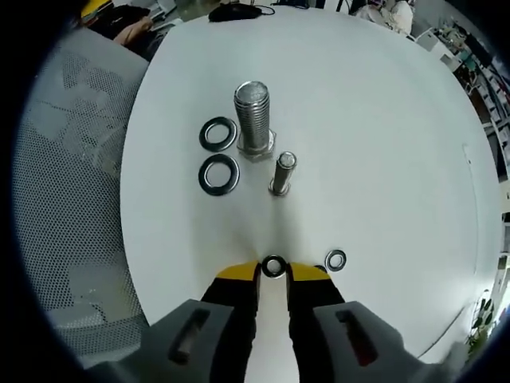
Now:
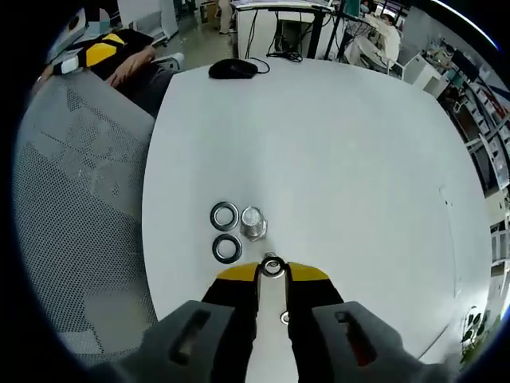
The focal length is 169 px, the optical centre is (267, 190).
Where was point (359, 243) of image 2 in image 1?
[395, 178]
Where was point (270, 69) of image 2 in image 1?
[275, 12]
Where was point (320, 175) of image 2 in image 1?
[340, 94]
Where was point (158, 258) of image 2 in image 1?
[134, 198]
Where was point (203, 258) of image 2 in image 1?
[186, 190]
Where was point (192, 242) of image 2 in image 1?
[174, 170]
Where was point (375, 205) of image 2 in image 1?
[406, 138]
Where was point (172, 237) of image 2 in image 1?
[151, 168]
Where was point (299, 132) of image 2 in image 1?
[311, 55]
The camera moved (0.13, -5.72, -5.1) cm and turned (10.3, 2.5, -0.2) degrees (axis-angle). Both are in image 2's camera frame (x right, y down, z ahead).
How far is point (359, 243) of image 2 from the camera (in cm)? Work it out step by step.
Same point in image 1: (395, 178)
Lens distortion: too large to triangulate
Depth by eye ~ 19.2 cm
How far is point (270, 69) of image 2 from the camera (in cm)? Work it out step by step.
Same point in image 1: (275, 12)
Lens distortion: too large to triangulate
Depth by eye ~ 32.8 cm
